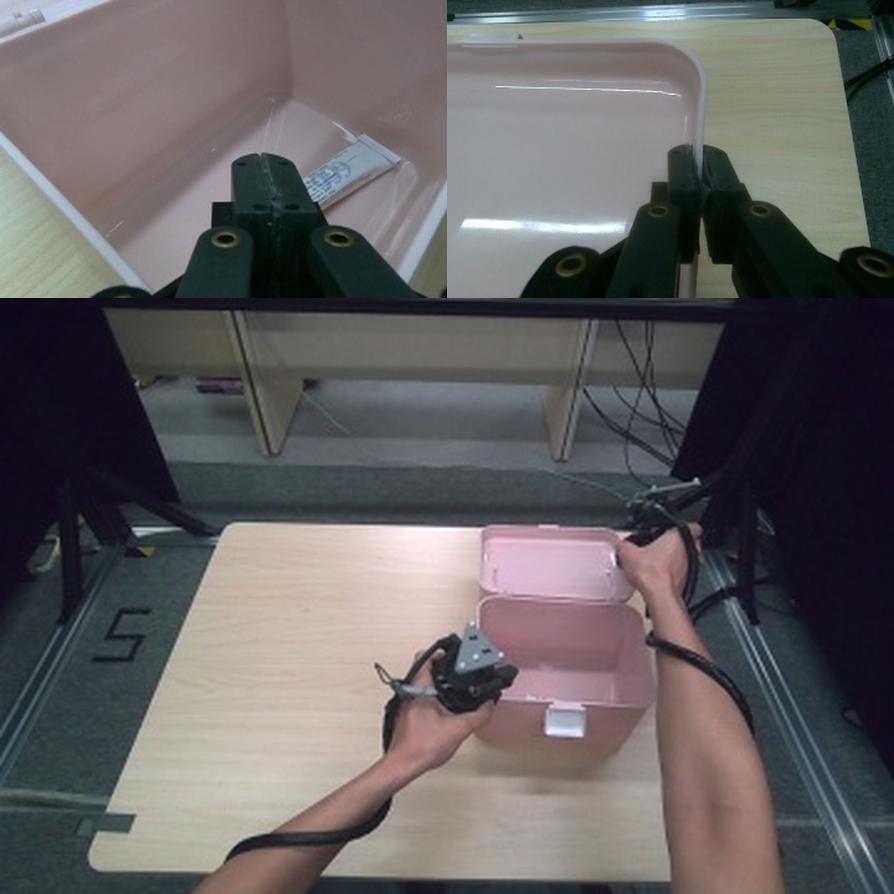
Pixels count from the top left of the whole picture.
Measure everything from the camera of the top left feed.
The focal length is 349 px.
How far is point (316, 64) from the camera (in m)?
0.272
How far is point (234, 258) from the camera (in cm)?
6.7
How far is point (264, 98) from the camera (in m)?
0.306
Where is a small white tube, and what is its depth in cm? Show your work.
Pixel: (350, 173)
Opposite edges: (338, 154), (361, 185)
Apparent span = sqrt((361 - 338)^2 + (185 - 154)^2) = 39 px
True span: about 2.8 cm
Depth = focal length * true span / apparent span = 349 * 2.8 / 39 = 25.1 cm
